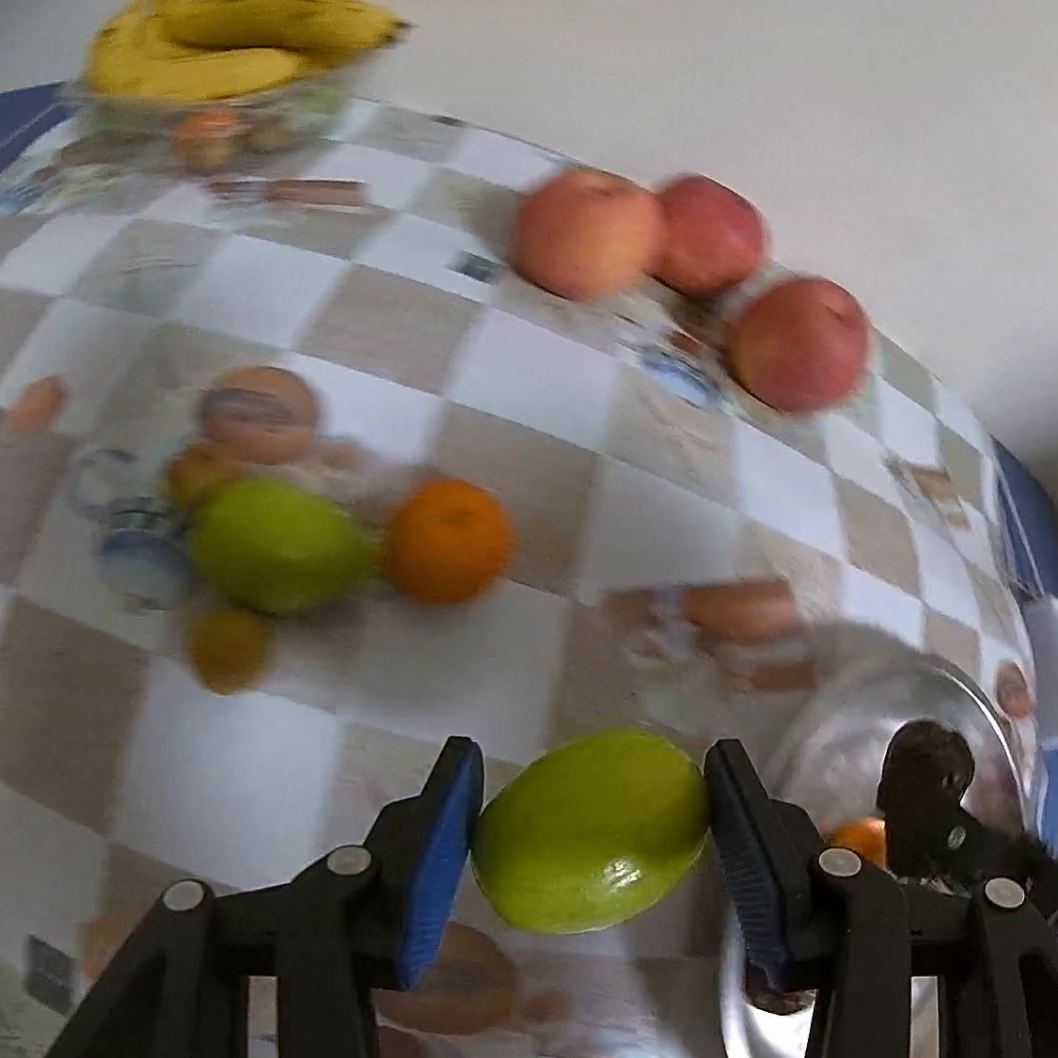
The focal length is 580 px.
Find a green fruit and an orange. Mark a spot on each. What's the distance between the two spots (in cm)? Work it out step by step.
Green fruit: pixel (600, 826), depth: about 9.4 cm
Orange: pixel (448, 545), depth: about 16.4 cm
Gap in the image plane: about 6.9 cm
Depth gap = 16.4 - 9.4 = 7.0 cm
Straight-line distance = sqrt(gap in the image plane^2 + depth gap^2) = sqrt(6.9^2 + 7.0^2) = 9.8 cm
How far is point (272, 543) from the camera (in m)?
0.142
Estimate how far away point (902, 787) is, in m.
0.146
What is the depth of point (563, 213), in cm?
21.5
